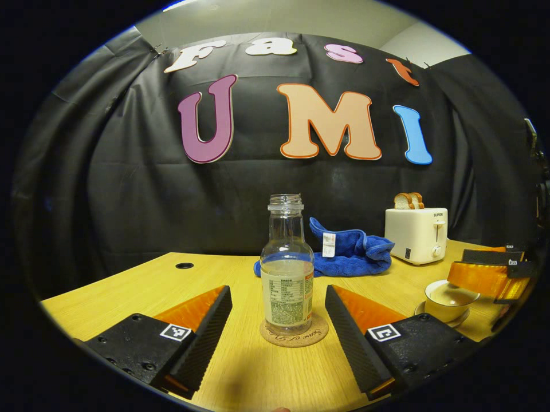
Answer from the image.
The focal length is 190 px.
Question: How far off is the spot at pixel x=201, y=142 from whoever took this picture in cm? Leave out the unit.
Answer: 51.5

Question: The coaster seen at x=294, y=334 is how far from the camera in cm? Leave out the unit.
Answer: 16.4

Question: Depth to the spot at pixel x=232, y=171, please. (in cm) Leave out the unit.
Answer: 52.5

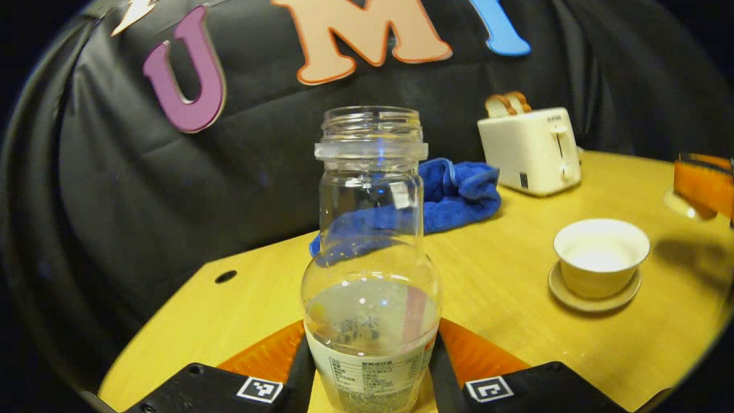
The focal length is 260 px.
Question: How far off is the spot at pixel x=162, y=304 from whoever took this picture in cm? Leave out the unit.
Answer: 52.9

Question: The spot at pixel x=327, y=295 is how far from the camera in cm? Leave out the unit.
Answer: 8.5

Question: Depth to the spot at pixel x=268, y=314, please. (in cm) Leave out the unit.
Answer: 27.5

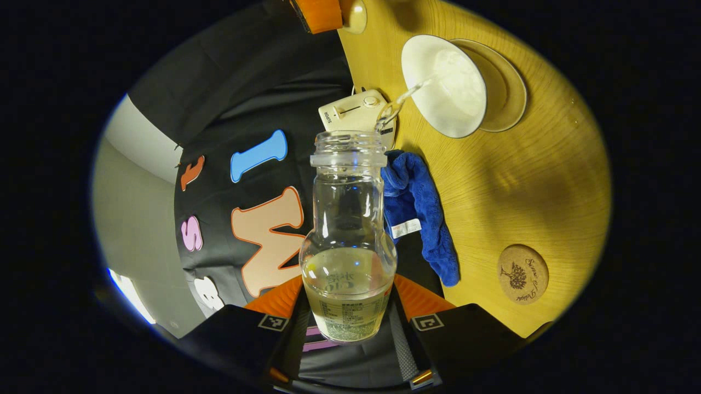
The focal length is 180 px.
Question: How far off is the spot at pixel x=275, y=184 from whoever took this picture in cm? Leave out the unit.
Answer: 53.0

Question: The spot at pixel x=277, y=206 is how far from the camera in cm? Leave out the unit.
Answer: 51.0

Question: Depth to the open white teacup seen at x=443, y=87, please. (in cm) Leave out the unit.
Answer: 8.8

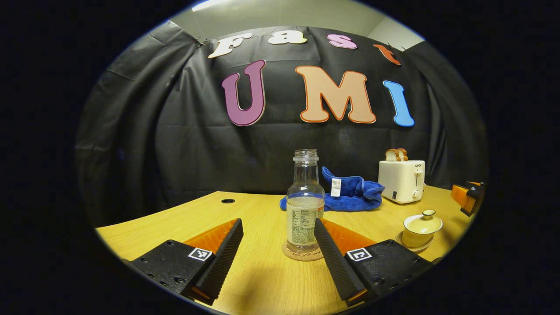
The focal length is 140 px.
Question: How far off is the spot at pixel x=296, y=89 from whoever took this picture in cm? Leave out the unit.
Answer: 50.7

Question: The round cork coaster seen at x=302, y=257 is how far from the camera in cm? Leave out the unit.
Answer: 16.8

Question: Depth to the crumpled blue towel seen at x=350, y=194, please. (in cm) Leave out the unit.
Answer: 38.8

